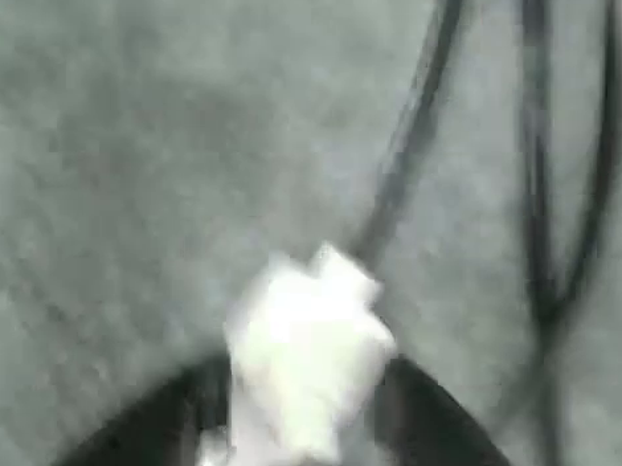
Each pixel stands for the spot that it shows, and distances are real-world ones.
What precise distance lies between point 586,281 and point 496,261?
0.021m

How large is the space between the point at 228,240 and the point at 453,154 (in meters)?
0.058

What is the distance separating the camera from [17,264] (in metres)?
0.141

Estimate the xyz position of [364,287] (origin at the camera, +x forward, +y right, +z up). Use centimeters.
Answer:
(14.9, 1.3, -1.4)

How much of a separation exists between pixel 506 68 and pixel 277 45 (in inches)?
2.13

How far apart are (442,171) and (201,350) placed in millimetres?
74

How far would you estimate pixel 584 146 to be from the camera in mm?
148

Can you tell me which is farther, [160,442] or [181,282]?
[181,282]

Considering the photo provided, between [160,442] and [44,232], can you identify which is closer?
[160,442]

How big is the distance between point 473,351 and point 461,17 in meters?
0.080

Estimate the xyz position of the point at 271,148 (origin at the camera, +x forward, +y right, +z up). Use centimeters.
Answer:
(14.5, -0.9, 2.0)

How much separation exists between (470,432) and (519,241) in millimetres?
62

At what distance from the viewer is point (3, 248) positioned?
14.1cm

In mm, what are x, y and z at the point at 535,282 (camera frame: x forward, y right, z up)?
(152, 54, -12)

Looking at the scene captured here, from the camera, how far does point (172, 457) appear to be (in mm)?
91

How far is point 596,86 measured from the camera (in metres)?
0.147

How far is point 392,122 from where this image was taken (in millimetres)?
147

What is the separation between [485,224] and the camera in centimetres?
15.1

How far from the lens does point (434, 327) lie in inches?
6.02

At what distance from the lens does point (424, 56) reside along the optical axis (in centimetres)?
14.6
